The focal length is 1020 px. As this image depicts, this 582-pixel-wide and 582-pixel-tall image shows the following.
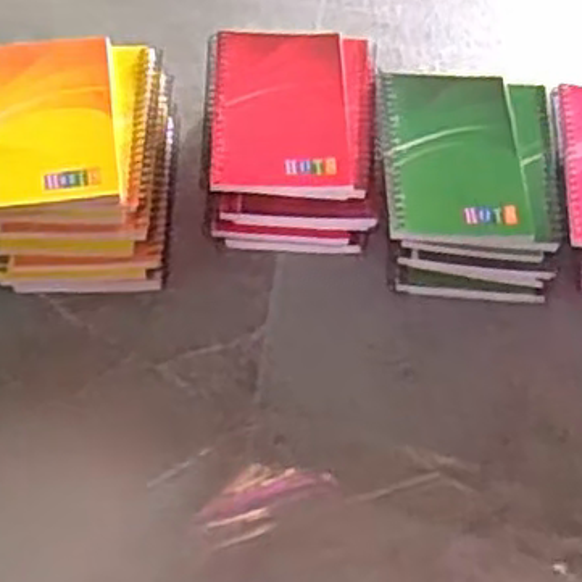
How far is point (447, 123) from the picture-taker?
2.022 ft

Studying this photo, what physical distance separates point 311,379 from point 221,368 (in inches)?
1.96

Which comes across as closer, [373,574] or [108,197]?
[373,574]

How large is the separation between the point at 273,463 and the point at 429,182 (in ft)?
0.594

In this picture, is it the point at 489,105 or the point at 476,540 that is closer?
the point at 476,540

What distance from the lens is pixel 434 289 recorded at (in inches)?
23.45

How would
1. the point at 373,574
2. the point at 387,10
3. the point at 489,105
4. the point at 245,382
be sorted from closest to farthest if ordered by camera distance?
1. the point at 373,574
2. the point at 245,382
3. the point at 489,105
4. the point at 387,10

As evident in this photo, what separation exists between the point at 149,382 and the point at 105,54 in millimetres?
214

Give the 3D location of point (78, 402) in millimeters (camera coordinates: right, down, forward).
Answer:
(-111, 57, 554)

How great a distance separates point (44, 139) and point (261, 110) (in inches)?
5.02

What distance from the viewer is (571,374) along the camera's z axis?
1.844 ft

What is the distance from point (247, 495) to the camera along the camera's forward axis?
52.2 cm

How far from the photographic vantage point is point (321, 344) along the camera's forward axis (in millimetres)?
578

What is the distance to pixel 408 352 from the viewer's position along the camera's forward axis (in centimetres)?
57.5

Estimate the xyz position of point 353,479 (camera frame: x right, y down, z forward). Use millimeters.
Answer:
(33, 95, 531)

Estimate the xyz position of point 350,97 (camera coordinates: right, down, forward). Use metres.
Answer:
(0.037, -0.121, 0.628)

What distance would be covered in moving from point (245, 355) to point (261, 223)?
79 millimetres

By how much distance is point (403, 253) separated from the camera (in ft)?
1.937

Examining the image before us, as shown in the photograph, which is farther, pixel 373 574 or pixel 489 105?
pixel 489 105

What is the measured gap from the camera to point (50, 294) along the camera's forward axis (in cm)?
59.6

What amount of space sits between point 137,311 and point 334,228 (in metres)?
0.123

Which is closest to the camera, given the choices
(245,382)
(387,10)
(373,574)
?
(373,574)

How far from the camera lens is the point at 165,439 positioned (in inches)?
21.26
